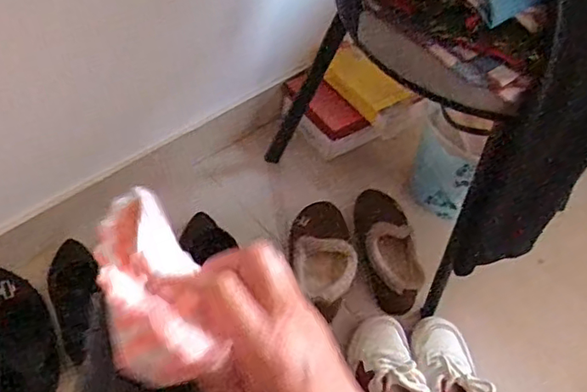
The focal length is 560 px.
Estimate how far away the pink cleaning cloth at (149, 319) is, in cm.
30.9
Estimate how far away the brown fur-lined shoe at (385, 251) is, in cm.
99.4
